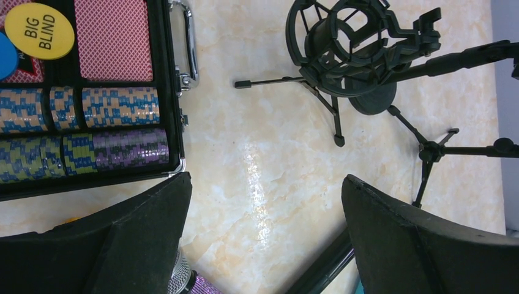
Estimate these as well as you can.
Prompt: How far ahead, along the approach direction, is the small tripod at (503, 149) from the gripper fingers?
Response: 16.6 cm

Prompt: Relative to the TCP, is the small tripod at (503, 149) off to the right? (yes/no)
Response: yes

